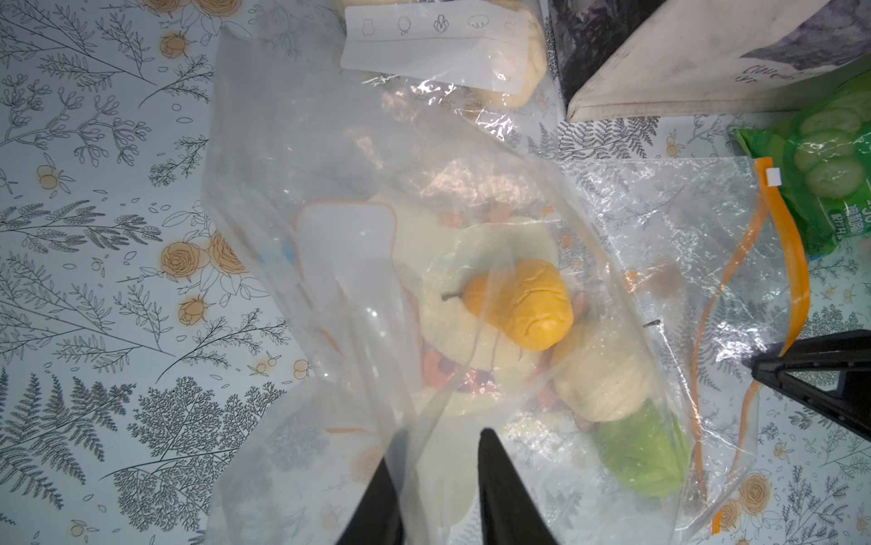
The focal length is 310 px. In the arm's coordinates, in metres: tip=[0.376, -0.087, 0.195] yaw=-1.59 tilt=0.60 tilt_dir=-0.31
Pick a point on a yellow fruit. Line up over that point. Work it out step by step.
Yellow fruit: at (527, 305)
Spot straight below the gripper: (400, 353)
Offset right in the picture ≈ 0.085 m
Offset up in the picture ≈ 0.040 m
Picture right, in the arm's axes = (cos(yaw), sin(yaw)) = (cos(-1.59), sin(-1.59)) = (-0.019, -1.000)
Picture up, in the arm's axes = (-sin(yaw), cos(yaw)) = (1.000, -0.019)
Move = offset right * picture right + offset up * picture up = 0.085 * (-0.019, -1.000) + 0.040 * (1.000, -0.019) = (0.038, -0.086) m
Target = tip + move = (0.376, -0.087) + (0.038, -0.086) = (0.414, -0.173) m
Length of the move = sqrt(0.038^2 + (-0.086)^2) = 0.094 m
Already lined up (within 0.02 m)? 0.094 >= 0.02, so no
